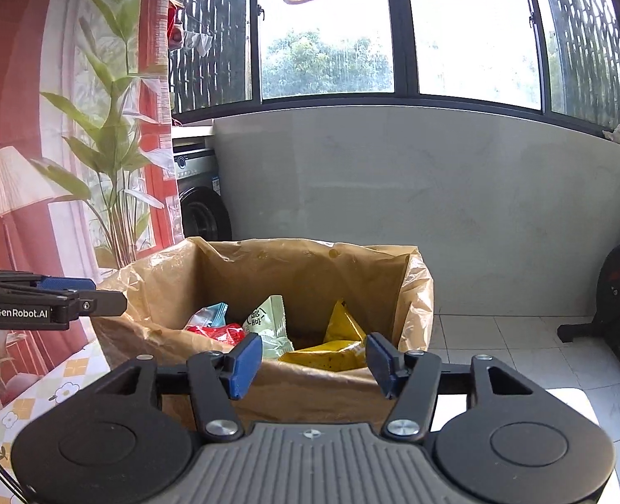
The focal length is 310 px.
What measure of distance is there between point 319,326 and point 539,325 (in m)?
1.461

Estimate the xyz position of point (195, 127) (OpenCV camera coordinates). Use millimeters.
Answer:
(-506, -556, 1227)

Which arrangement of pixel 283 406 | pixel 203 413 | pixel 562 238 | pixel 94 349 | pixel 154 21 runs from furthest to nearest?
pixel 562 238 > pixel 154 21 > pixel 94 349 > pixel 283 406 > pixel 203 413

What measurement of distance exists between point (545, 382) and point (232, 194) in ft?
5.371

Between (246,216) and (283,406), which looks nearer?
(283,406)

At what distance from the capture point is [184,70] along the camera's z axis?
1.491 metres

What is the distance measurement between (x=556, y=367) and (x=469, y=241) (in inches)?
28.00

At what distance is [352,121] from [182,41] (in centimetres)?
84.2

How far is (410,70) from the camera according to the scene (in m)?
1.203

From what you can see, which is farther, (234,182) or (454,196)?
(234,182)

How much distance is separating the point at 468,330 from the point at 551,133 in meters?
1.007

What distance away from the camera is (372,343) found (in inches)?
4.67

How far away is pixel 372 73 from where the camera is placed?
1.259m

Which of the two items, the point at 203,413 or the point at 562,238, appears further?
the point at 562,238

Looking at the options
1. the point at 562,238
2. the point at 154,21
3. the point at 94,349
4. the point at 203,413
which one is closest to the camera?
the point at 203,413

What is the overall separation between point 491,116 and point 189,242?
1268mm

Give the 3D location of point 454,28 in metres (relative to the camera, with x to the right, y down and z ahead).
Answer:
(0.677, -1.068, 1.062)

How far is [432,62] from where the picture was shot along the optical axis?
1161 millimetres

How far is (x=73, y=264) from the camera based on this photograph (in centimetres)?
50.4

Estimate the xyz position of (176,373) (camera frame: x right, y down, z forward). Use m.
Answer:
(-0.042, 0.038, 0.085)

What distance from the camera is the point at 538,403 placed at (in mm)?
53

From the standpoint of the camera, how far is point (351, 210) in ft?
4.446

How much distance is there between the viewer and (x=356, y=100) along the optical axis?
129.2 cm
